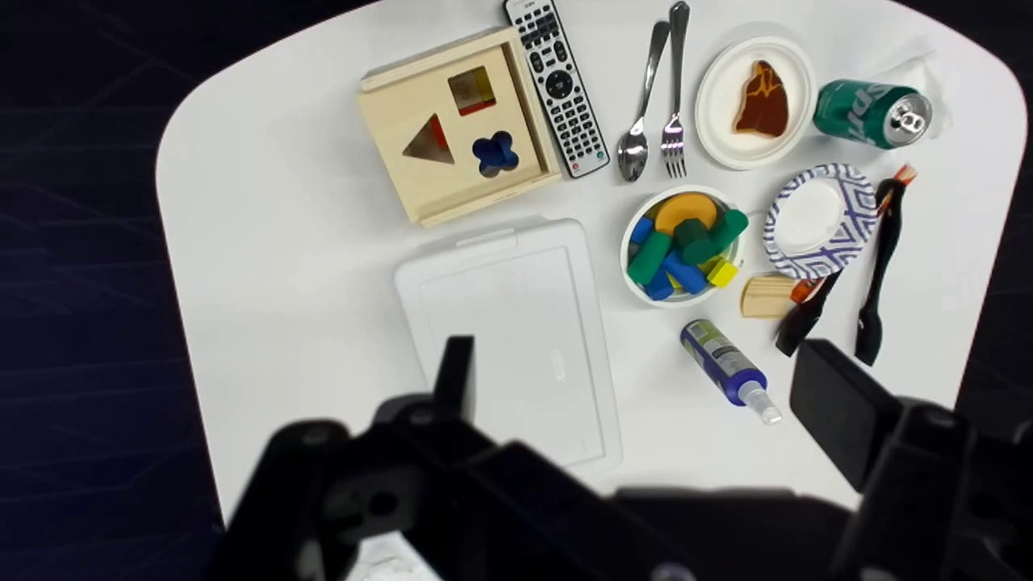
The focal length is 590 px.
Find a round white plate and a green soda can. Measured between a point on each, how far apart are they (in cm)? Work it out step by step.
Round white plate: pixel (715, 106), depth ≈ 68.9 cm
Green soda can: pixel (859, 112), depth ≈ 63.4 cm
Gap in the image plane ≈ 13.8 cm
Depth gap = 68.9 - 63.4 = 5.5 cm
Total distance = √(gap in the image plane² + depth gap²) = √(13.8² + 5.5²) = 14.9 cm
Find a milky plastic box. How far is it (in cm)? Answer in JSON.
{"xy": [517, 323], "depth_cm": 63.8}
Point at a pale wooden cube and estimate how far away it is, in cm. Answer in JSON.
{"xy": [459, 128], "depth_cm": 55.6}
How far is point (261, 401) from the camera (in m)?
0.759
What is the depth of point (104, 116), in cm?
124.7
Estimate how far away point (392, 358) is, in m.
0.762
